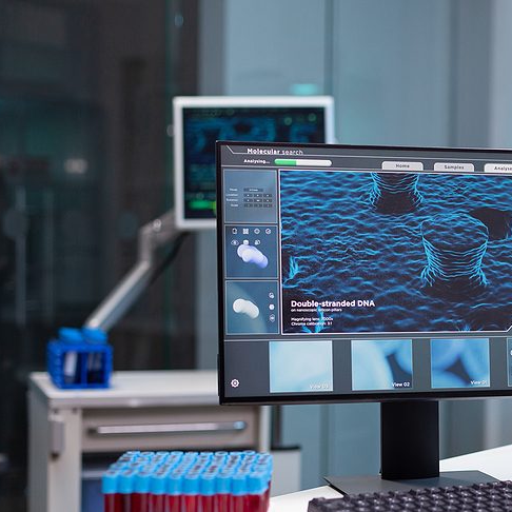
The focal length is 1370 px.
Checking: how far is the computer monitor @ (422, 281) from my camera right now in feet?
Answer: 5.7
From where this photo was taken, how far away is the monitor stand @ (408, 452) in feet?
Answer: 5.8
Of the spot at pixel (500, 355) and the spot at pixel (201, 490), which one is farther from the camera?
Answer: spot at pixel (500, 355)
Can you tell how far the black keyboard @ (486, 509) is from the camera in feet?
Answer: 5.2
Please verify whether the lens is less than 8 feet from the spot at pixel (393, 173).
Answer: Yes.
From where this photo was taken, how far away is the spot at pixel (442, 300) in feet?
Answer: 5.8
Can you estimate how far the spot at pixel (442, 300) is from the monitor stand @ (408, 452) in feet?
Answer: 0.7
Taking depth into account, what's the distance between the computer monitor @ (422, 281) and the black keyboard @ (486, 509) in feet?
Answer: 1.0
